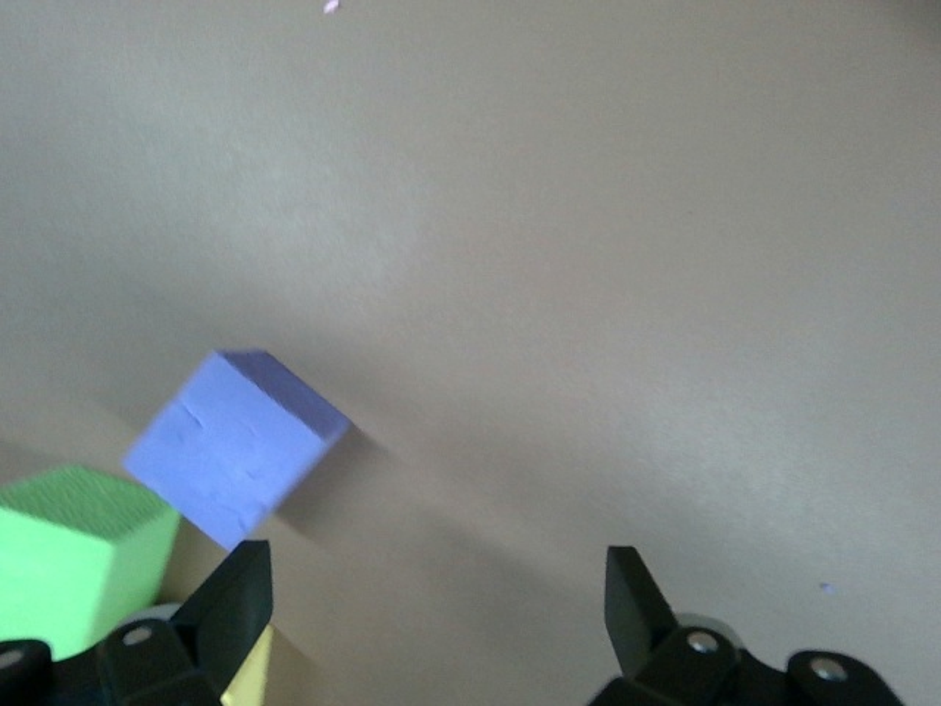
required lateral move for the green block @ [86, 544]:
Left.
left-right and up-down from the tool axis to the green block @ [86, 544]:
Left 15 cm, down 2 cm.
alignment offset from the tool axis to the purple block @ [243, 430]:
Left 9 cm, up 3 cm.
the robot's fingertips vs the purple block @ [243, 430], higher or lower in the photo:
Lower.
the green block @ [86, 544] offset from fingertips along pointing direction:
7 cm.
